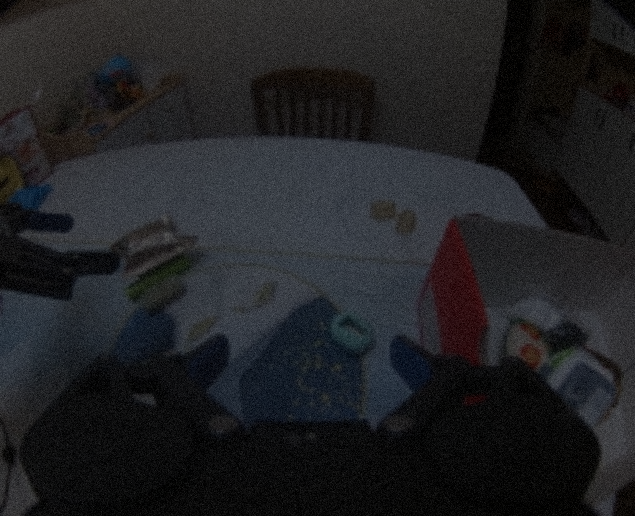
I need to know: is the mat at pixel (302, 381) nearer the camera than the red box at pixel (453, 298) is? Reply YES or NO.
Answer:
NO
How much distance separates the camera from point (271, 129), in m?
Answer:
1.086 m
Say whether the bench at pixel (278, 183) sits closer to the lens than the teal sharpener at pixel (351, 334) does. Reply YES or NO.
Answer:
NO
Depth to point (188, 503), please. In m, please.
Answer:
0.034 m
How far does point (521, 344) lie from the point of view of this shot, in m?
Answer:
0.200 m
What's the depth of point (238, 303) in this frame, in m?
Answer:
0.285 m
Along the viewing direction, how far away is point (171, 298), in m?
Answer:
0.280 m
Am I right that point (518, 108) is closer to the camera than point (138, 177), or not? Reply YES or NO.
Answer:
NO
